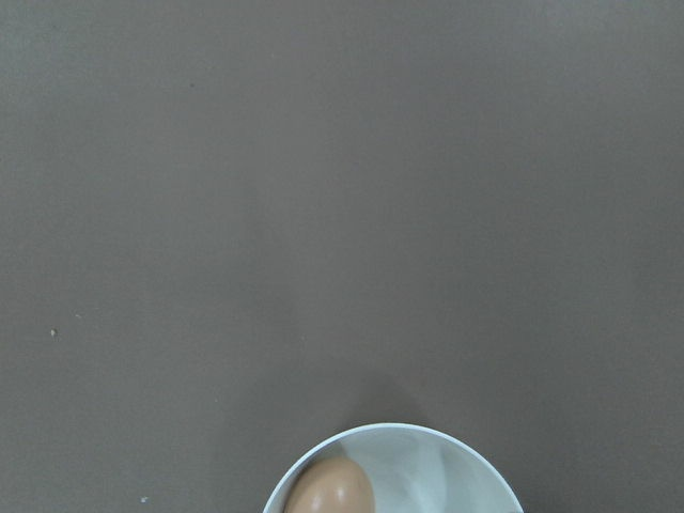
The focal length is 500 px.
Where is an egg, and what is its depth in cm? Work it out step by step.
Position in the image: (333, 485)
Edge pixels: (294, 485), (371, 485)
Apparent size = 371 - 294 = 77 px
Actual size ~ 3.8 cm
Depth = focal length * actual size / apparent size = 500 * 3.8 / 77 = 24.7 cm
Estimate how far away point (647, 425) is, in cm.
25.7
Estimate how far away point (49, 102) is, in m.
0.28
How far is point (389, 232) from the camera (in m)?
0.27
